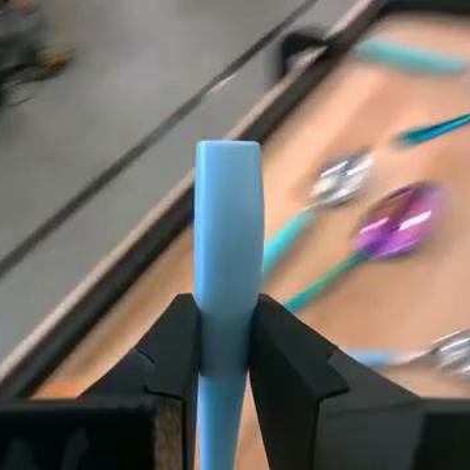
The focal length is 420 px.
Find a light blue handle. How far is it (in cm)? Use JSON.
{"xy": [379, 50], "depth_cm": 48.2}
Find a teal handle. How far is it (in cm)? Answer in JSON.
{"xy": [277, 247], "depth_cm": 32.5}
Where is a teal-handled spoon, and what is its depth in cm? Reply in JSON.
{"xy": [393, 229], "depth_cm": 30.6}
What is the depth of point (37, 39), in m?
2.802
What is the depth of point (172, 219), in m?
0.360
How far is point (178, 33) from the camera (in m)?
2.483
